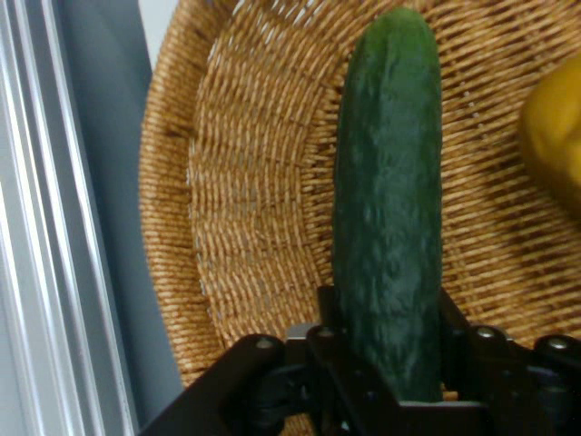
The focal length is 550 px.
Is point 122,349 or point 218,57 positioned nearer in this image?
point 218,57

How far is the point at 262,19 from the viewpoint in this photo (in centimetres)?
23.3

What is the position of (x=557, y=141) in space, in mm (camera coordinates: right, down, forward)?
(90, -26, 186)

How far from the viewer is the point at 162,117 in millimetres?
225

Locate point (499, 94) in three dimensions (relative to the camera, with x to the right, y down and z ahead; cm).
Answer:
(8.5, -5.0, 22.7)

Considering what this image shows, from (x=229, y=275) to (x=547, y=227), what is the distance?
0.434 feet

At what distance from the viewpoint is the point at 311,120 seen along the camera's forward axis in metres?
0.250

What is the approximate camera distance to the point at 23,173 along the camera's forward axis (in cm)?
37.4

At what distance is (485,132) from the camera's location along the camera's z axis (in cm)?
22.9

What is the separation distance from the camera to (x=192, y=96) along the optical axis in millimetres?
232

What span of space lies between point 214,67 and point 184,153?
0.039 m

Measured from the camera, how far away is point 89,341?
0.374 m

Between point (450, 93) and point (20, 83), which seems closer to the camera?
point (450, 93)

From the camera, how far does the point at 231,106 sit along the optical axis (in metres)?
0.239

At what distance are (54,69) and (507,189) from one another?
13.04 inches

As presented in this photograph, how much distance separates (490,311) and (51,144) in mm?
309

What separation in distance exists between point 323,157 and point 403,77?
4.19 inches

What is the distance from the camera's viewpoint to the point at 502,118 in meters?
0.226

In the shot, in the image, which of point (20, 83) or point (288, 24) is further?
point (20, 83)

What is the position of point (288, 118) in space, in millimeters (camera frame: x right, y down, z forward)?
(-1, -45, 248)

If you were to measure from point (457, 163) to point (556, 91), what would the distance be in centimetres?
5.2
